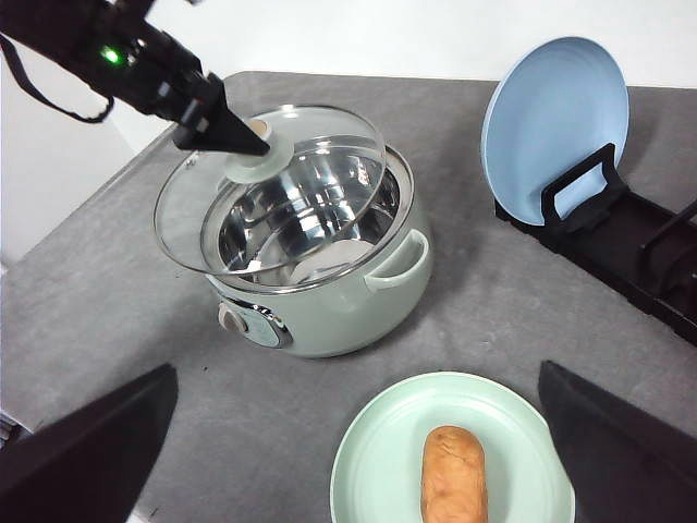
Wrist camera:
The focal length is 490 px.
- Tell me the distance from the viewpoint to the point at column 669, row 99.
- Looks like 68.1 cm.
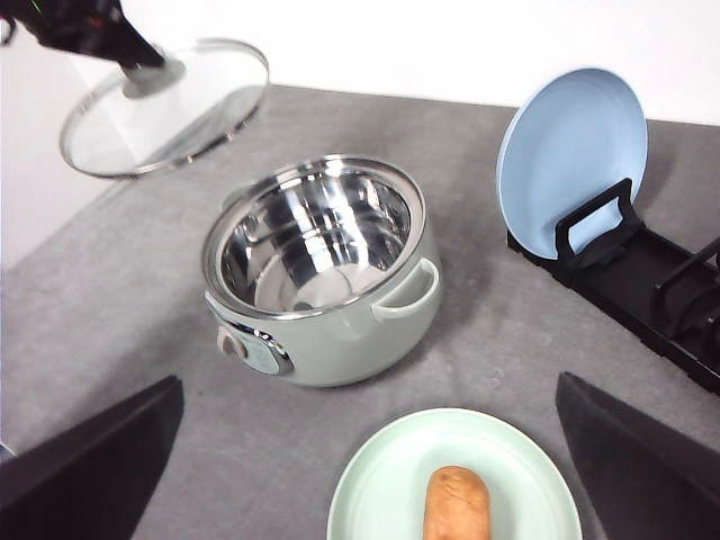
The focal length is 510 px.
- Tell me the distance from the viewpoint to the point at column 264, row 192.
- Looks like 57.8 cm.
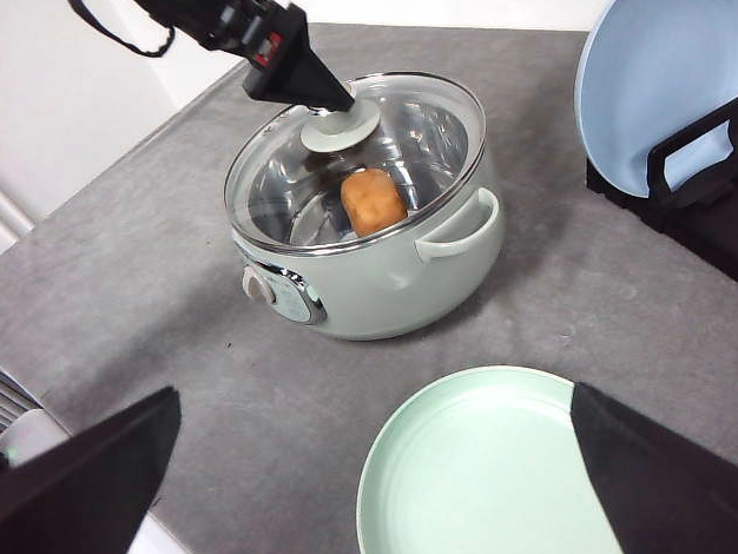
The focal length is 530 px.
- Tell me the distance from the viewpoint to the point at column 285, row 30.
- Looks like 38.2 cm.
